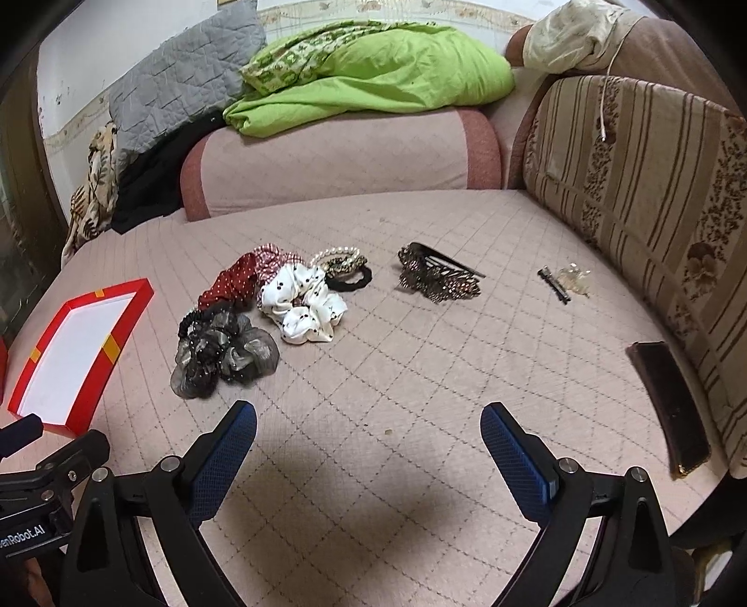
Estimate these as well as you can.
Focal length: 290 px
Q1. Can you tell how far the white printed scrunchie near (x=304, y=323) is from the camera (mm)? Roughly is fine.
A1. 248mm.

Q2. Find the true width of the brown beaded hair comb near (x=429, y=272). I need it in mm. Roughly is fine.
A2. 48mm.

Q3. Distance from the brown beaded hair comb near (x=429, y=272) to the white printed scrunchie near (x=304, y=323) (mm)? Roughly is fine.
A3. 132mm.

